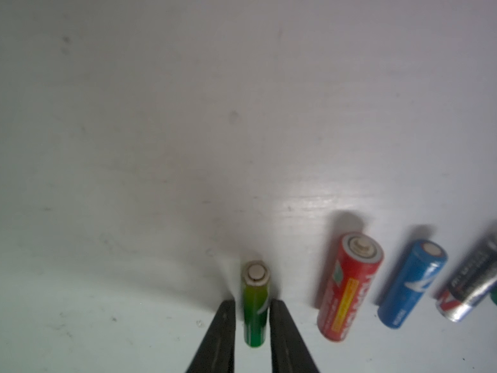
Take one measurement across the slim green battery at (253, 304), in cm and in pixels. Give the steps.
Real size ~ 1.0 cm
Edges: (242, 304), (268, 304)
Apparent size = 268 - 242 = 26 px
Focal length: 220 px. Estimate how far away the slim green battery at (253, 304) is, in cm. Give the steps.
Distance = focal length * real size / apparent size = 220 * 1.0 / 26 = 8.5 cm
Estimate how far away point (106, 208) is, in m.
0.065
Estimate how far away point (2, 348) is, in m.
0.098
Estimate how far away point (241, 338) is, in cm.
11.1
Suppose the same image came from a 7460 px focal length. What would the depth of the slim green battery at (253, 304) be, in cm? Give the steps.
Distance = focal length * real size / apparent size = 7460 * 1.0 / 26 = 286.9 cm
